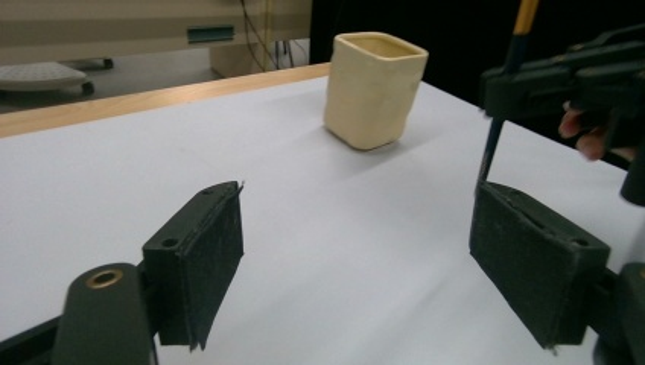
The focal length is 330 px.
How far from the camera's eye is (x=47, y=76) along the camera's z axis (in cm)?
144.5

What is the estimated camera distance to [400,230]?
0.288m

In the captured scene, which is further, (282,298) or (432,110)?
(432,110)

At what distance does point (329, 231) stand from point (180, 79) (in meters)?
1.884

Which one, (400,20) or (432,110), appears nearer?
(432,110)

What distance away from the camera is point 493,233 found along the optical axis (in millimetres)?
89

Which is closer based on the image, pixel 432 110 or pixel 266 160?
pixel 266 160

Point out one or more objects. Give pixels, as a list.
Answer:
- pen (490, 149)

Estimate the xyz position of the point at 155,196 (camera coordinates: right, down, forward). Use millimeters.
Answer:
(-142, 12, 280)

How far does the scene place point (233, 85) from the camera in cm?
51.4

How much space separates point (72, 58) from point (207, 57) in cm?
109.0

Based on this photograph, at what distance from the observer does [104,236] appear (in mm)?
242

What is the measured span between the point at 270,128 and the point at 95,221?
205 millimetres

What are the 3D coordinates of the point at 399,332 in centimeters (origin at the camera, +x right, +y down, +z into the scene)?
(5.0, 9.7, 21.4)

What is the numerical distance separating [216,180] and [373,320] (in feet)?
0.609

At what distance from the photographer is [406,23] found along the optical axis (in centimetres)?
115.1

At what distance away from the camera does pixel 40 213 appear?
25.0 centimetres

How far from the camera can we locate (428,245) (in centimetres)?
27.8
